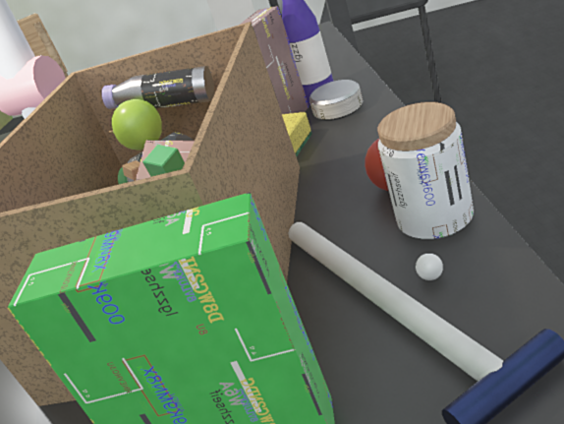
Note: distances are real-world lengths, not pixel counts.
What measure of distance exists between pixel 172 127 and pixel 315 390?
1.671ft

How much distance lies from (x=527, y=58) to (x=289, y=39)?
2031 mm

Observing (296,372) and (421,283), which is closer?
(296,372)

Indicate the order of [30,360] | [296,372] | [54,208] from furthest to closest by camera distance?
[30,360] > [54,208] > [296,372]

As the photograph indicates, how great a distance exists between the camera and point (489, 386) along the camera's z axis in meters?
0.445

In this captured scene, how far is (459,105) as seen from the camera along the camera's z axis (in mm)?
2487

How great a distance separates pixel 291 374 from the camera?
418mm

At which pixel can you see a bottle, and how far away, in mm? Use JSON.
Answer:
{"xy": [302, 32], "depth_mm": 977}

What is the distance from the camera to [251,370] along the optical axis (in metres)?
0.415

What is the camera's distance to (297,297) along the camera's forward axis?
0.638 m

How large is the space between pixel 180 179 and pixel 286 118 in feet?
1.653

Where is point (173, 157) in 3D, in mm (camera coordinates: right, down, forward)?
(-111, -55, 617)

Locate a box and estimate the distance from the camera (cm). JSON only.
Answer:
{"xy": [182, 346], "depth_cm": 40.0}

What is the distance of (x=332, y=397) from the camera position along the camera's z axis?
0.515 meters

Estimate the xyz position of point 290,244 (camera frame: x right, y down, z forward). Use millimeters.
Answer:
(10, 39, 719)

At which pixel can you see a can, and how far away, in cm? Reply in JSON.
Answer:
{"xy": [336, 99], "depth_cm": 95.2}

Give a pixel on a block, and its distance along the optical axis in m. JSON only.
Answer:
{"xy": [163, 160], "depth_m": 0.610}

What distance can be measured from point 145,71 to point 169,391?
0.505 metres

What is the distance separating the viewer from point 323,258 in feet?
2.127

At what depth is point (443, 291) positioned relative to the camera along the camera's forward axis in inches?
22.79
